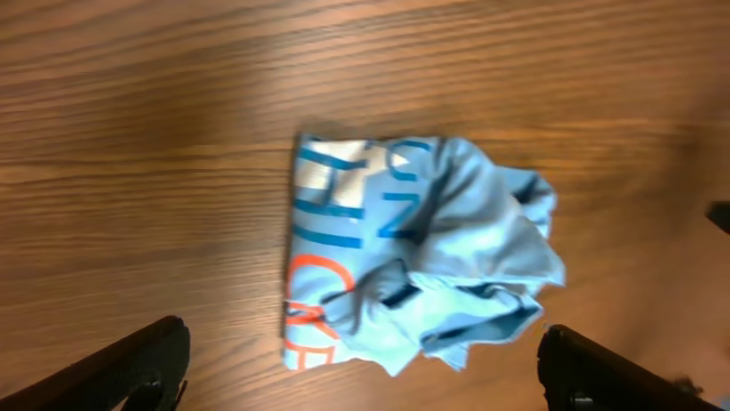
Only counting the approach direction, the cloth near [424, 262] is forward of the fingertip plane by 139 mm.
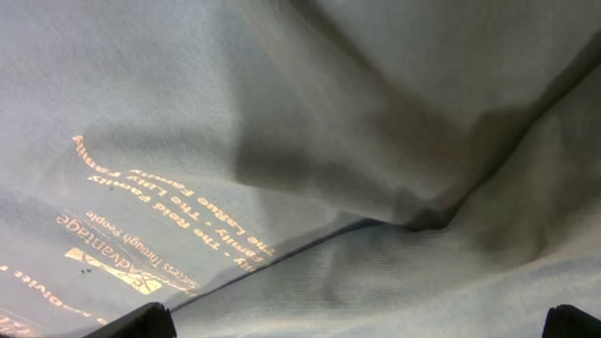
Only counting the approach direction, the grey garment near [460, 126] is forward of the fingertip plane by 34 mm.
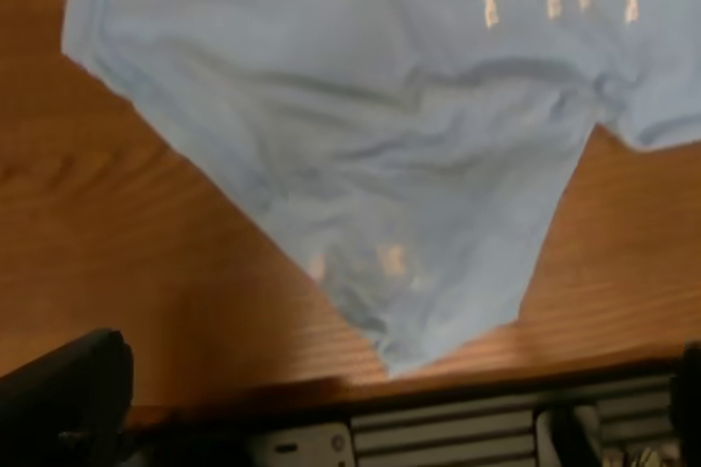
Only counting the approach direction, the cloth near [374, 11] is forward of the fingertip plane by 283 mm.
